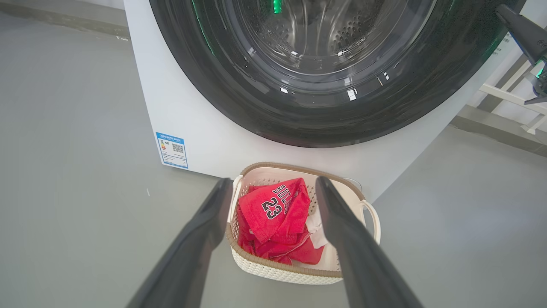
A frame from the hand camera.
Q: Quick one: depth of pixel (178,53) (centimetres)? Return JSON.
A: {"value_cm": 33.7}
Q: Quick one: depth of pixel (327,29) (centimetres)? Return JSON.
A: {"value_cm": 35.0}
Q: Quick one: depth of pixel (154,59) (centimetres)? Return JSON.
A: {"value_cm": 39.1}
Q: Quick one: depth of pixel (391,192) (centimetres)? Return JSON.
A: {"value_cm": 70.2}
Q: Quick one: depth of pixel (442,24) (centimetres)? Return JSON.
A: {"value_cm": 26.6}
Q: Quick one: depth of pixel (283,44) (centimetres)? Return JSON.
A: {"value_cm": 37.7}
